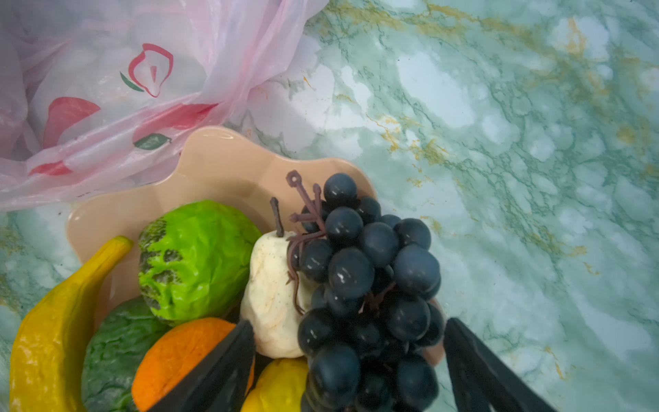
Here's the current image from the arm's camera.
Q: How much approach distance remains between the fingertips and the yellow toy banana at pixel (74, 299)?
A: Roughly 0.035 metres ahead of the tips.
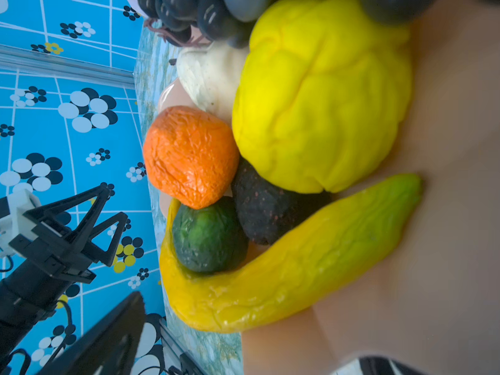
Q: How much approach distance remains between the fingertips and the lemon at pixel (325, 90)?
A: Roughly 0.006 metres ahead of the tips.
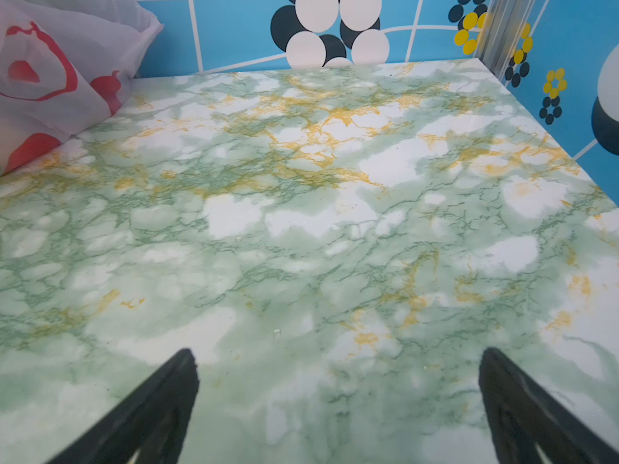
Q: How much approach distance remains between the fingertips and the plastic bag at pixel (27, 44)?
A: Roughly 0.185 metres ahead of the tips.
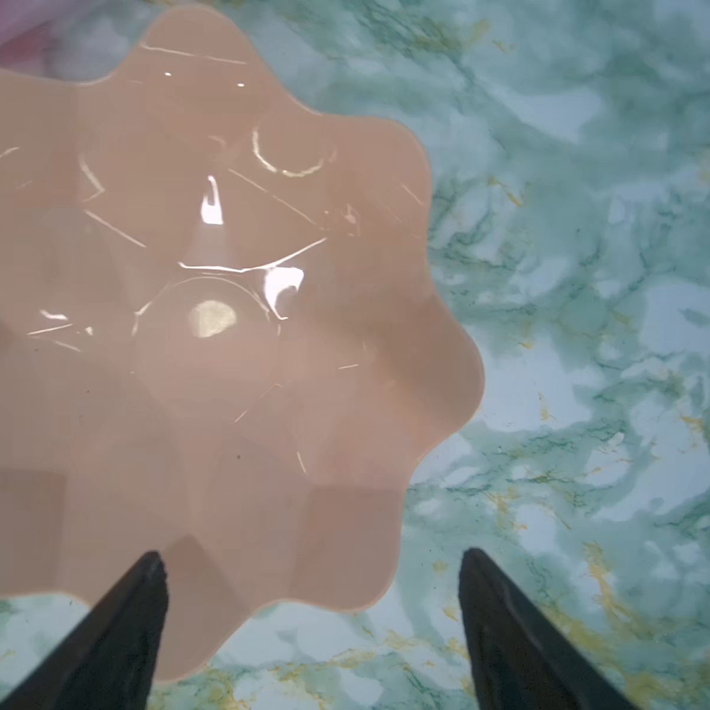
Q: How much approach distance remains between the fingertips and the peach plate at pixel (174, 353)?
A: Roughly 0.127 metres ahead of the tips.
